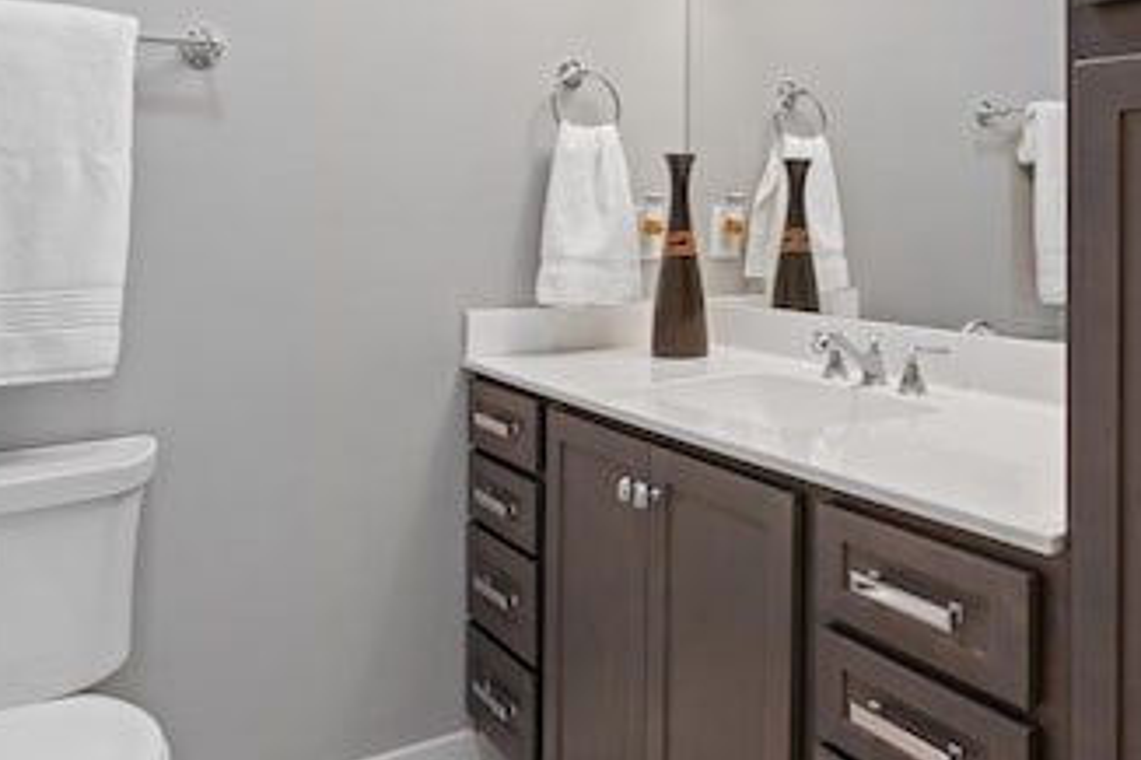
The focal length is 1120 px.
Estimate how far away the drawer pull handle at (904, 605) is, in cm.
121.7
